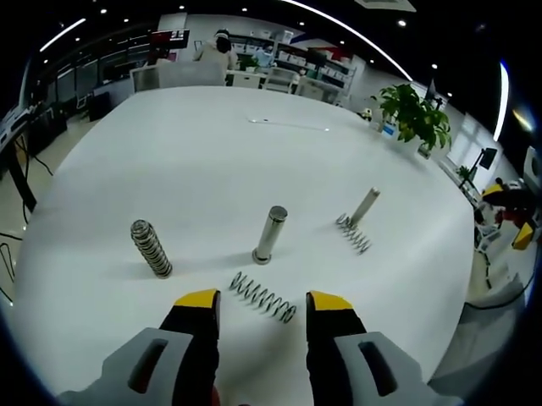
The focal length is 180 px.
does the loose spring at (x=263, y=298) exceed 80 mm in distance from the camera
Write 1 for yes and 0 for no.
1
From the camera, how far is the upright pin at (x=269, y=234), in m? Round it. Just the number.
0.12
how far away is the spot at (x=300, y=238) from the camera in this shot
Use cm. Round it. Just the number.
18
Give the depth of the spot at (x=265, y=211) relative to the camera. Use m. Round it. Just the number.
0.19
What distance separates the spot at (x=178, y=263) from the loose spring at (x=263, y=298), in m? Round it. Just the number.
0.08
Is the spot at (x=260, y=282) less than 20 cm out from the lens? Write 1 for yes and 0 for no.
1
